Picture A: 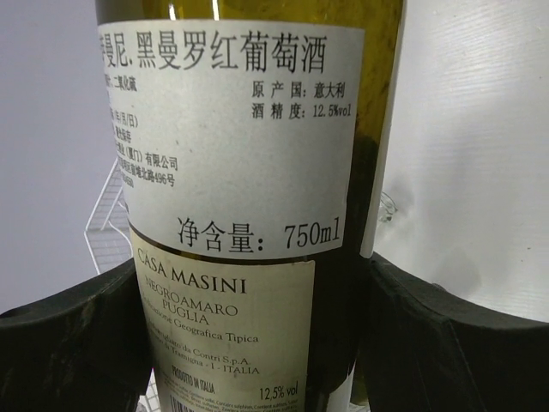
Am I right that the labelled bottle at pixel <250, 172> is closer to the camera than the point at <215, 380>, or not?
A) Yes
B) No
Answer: A
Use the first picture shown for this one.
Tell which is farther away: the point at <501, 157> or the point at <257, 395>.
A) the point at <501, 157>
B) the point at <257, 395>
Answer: A
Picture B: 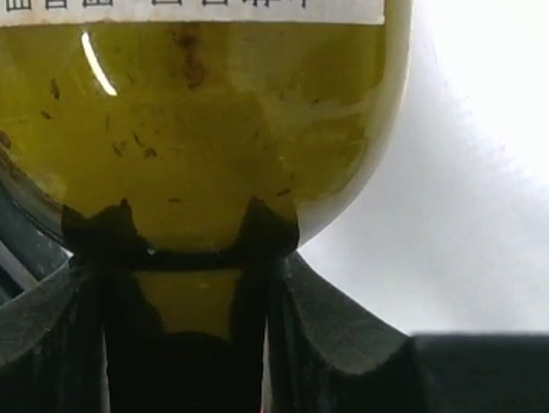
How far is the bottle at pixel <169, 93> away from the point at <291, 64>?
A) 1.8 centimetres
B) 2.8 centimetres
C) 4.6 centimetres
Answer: A
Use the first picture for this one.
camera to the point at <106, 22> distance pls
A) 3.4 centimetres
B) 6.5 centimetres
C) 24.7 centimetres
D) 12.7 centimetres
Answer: B
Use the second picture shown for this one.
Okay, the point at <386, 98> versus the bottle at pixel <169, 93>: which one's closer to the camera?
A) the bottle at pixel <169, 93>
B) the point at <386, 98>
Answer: A
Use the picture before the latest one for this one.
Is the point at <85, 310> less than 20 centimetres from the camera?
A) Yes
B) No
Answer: A
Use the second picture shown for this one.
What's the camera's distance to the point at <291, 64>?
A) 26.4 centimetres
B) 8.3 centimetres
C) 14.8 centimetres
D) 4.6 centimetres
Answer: B
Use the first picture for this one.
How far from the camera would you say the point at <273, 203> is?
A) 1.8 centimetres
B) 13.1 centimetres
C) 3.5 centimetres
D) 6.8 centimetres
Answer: D
